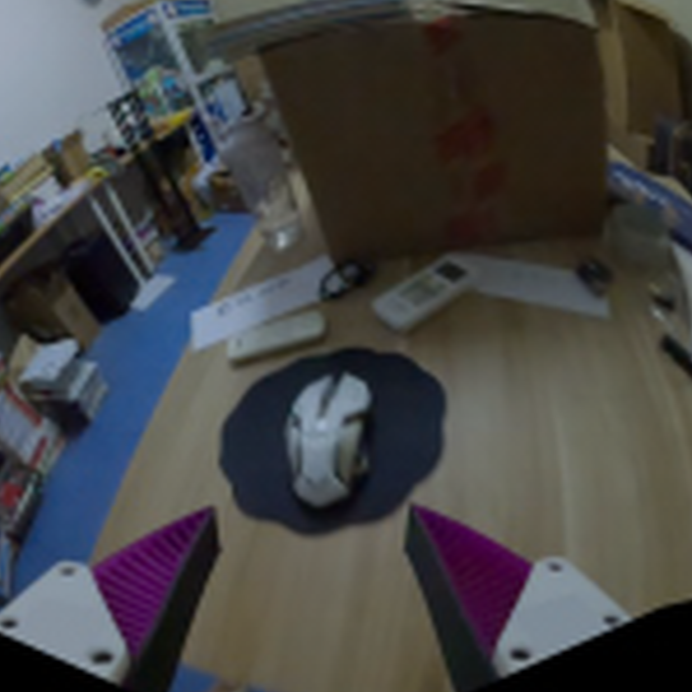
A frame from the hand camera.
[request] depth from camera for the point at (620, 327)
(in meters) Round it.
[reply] 0.37
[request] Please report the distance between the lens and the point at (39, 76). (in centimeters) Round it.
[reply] 166
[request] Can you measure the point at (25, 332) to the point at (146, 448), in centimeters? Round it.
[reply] 197
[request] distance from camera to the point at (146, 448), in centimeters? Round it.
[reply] 40
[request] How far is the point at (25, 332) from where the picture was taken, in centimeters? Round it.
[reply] 168
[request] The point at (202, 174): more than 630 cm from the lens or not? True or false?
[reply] False.
